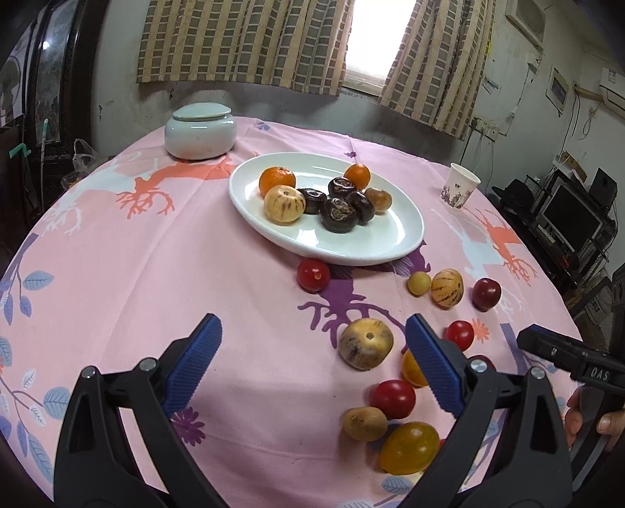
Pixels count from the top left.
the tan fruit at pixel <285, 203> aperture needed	4.5 cm.
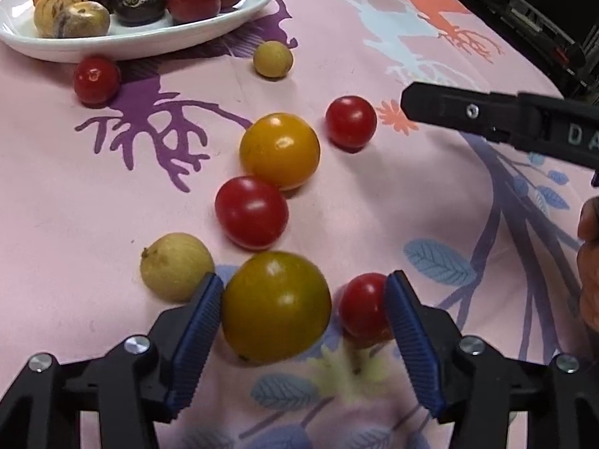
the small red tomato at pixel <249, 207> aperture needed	3.1 cm.
